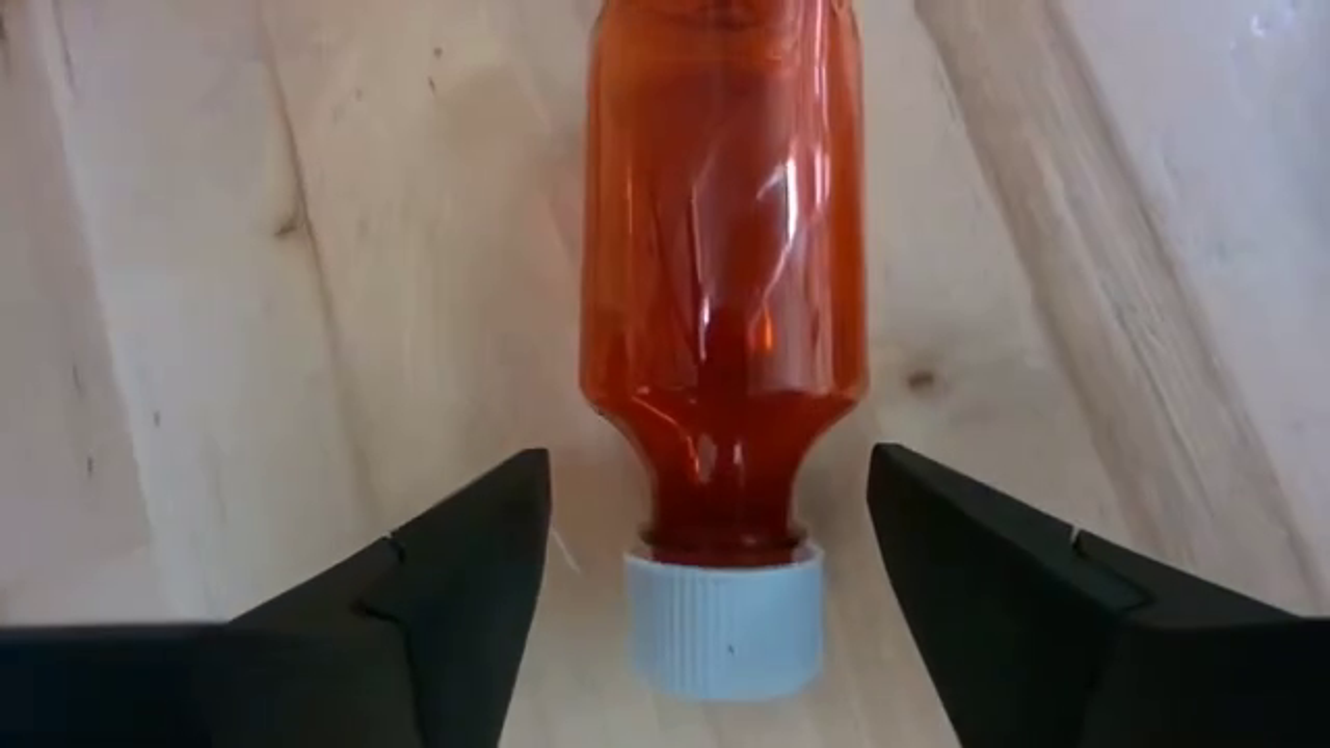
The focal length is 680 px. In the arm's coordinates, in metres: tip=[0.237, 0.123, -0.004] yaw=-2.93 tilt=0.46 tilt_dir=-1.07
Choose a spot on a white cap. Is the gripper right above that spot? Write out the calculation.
White cap: pixel (728, 622)
Where the gripper would land: (729, 485)
Offset right in the image: about 0.001 m
Offset up in the image: about -0.016 m
Image right, in the arm's axes = (cos(yaw), sin(yaw)) = (cos(-2.93), sin(-2.93)) = (-0.978, -0.210)
Image up, in the arm's axes = (-sin(yaw), cos(yaw)) = (0.210, -0.978)
Move = offset right * image right + offset up * image up = 0.001 * (-0.978, -0.210) + (-0.016) * (0.210, -0.978) = (-0.004, 0.015) m
New position = tip + move = (0.237, 0.123) + (-0.004, 0.015) = (0.233, 0.138) m
Length of the move = sqrt((-0.004)^2 + 0.015^2) = 0.016 m
Lined up (within 0.02 m)? 0.016 < 0.02, so yes
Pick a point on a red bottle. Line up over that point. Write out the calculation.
Red bottle: pixel (722, 262)
Where the gripper would land: (729, 485)
Offset right in the image: about 0.001 m
Offset up in the image: about 0.032 m
Image right, in the arm's axes = (cos(yaw), sin(yaw)) = (cos(-2.93), sin(-2.93)) = (-0.978, -0.210)
Image up, in the arm's axes = (-sin(yaw), cos(yaw)) = (0.210, -0.978)
Move = offset right * image right + offset up * image up = 0.001 * (-0.978, -0.210) + 0.032 * (0.210, -0.978) = (0.006, -0.032) m
New position = tip + move = (0.237, 0.123) + (0.006, -0.032) = (0.243, 0.091) m
Length of the move = sqrt(0.006^2 + (-0.032)^2) = 0.033 m
Lined up before the move (within 0.02 m)? 0.033 >= 0.02, so no
